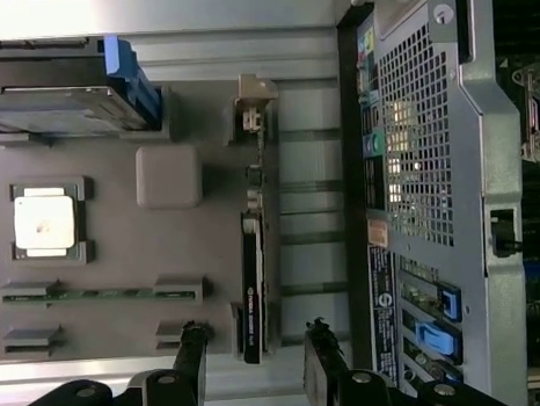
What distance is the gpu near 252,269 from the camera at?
274mm
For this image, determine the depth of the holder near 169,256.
342mm
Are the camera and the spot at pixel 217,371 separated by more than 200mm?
Yes
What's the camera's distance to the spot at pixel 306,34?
352mm
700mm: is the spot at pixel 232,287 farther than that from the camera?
No
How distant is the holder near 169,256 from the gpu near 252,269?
95mm
